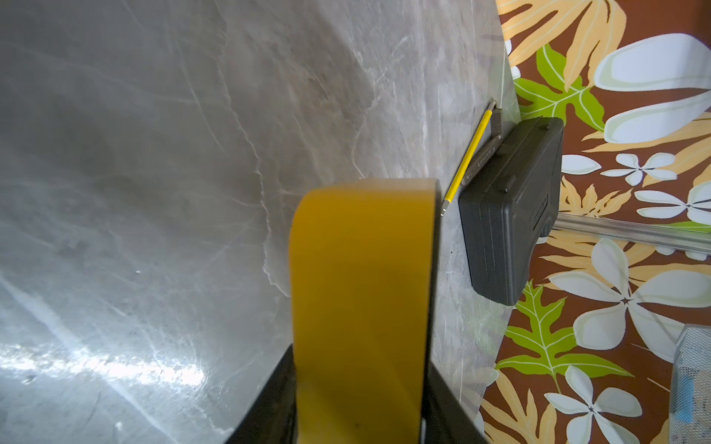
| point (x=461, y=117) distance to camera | 308 mm |
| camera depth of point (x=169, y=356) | 142 mm |
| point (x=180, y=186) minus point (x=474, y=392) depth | -406 mm |
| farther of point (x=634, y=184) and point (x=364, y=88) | point (x=634, y=184) |
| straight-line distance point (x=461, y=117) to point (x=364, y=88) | 165 mm |
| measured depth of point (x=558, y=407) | 543 mm |
